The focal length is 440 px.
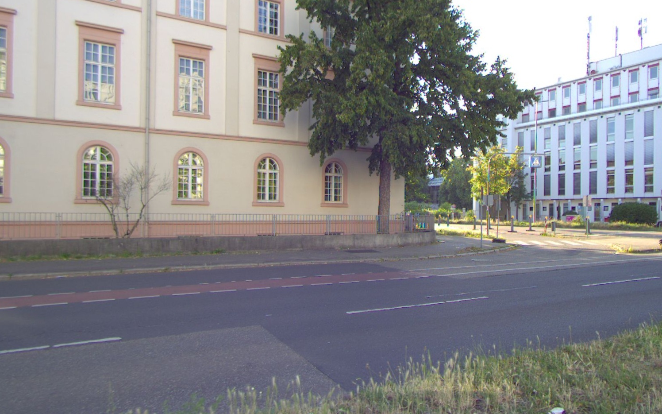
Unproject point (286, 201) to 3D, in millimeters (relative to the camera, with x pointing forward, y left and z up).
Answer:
(21773, 2145, 255)

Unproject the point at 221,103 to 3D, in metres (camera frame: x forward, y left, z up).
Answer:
(20.53, 5.04, 4.57)

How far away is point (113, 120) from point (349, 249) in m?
11.1

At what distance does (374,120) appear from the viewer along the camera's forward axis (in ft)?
58.0

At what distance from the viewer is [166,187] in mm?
19417

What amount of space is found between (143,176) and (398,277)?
43.6 ft

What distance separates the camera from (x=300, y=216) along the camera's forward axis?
72.5ft

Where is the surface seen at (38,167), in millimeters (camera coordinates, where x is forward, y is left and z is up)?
(17537, 11155, 1451)

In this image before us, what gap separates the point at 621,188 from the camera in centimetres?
5762

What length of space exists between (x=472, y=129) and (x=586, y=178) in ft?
175

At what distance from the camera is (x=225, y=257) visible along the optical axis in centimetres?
1428

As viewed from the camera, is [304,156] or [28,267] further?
[304,156]

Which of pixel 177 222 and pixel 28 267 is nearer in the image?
pixel 28 267

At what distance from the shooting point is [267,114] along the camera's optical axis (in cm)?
2175

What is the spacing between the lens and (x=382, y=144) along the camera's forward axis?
56.3 feet

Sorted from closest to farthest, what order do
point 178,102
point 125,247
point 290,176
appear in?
point 125,247 < point 178,102 < point 290,176

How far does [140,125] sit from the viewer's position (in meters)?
19.0

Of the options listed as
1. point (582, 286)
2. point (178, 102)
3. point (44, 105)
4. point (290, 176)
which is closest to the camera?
point (582, 286)

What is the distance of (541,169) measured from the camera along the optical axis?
6780 cm

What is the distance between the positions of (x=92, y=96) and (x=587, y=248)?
22583 millimetres

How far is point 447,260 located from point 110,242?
11233 mm

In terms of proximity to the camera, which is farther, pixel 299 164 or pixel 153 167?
pixel 299 164

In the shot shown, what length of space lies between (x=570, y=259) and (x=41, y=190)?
19529 mm
